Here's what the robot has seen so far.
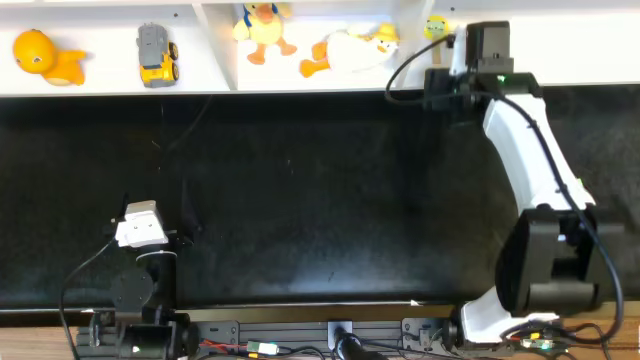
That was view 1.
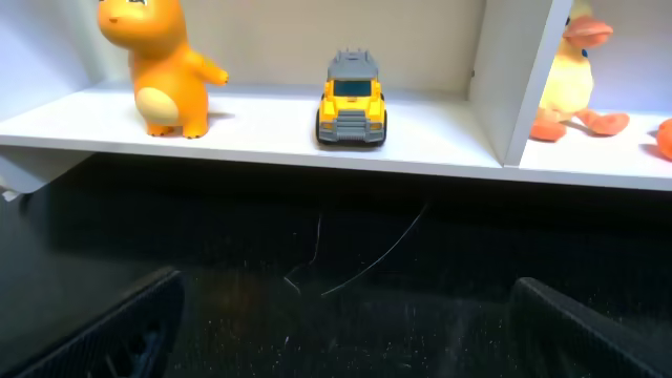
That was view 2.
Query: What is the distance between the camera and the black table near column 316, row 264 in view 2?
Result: about 31.4 cm
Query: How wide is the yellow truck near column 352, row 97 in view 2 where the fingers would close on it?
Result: about 5.2 cm
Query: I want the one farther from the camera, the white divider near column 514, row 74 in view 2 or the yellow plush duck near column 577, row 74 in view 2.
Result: the yellow plush duck
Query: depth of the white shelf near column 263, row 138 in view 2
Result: about 32.9 cm
